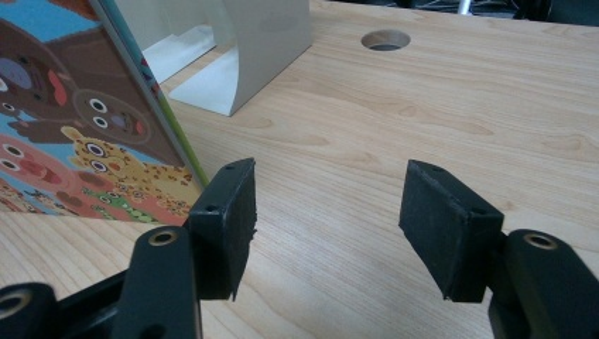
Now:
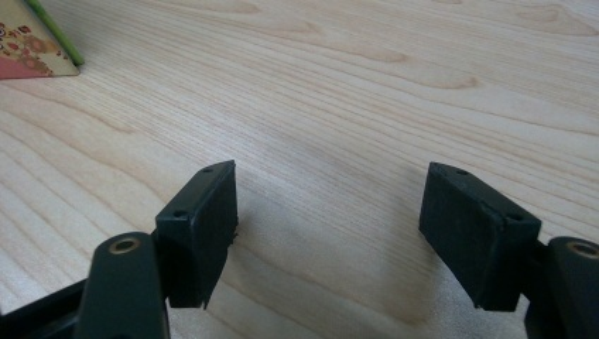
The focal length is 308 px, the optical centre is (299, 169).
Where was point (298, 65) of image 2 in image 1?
[362, 190]
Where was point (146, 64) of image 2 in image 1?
hidden
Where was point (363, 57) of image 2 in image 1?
hidden
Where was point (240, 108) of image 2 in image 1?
[319, 225]
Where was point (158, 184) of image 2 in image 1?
[260, 288]
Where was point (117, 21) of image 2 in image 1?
[224, 152]
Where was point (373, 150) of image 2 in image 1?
hidden
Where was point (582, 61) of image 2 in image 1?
out of view
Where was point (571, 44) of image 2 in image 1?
[596, 171]
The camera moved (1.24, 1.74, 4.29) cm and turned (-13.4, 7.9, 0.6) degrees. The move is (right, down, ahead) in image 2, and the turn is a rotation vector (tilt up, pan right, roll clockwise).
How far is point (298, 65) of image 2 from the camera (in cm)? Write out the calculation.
In image 1: (362, 190)
Lens distortion: small
Without the rotation = (362, 190) rotated by (13.4, -7.9, -0.6) degrees = (319, 117)
Disparity in y = 117 − 65 = 52 px
Pixels from centre = 117 − 169 = -52 px
Depth = (focal length × move down − pixels from centre × move ahead) ÷ disparity = (308 × 1.74 − (-52) × 4.29) ÷ 52 = (535.92 − (-223.08)) ÷ 52 = 759 ÷ 52 = 14.6 cm
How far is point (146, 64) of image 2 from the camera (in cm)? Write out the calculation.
In image 1: hidden, so can't triangulate
Depth ≈ 14.7 cm
